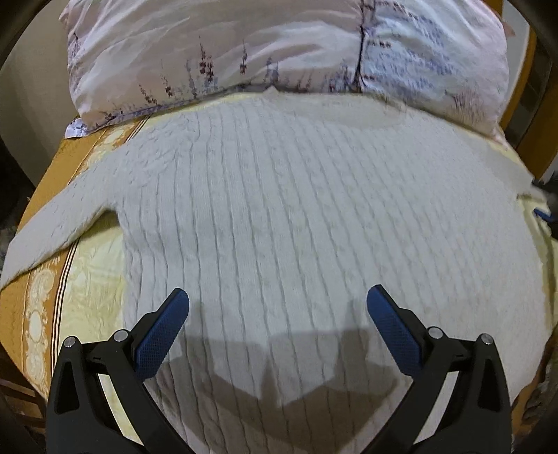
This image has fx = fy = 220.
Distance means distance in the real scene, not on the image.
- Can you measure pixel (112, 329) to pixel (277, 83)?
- Approximately 34.4 centimeters.
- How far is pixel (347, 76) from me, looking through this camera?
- Approximately 25.9 centimeters.
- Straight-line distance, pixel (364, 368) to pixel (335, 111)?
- Approximately 27.6 centimeters.
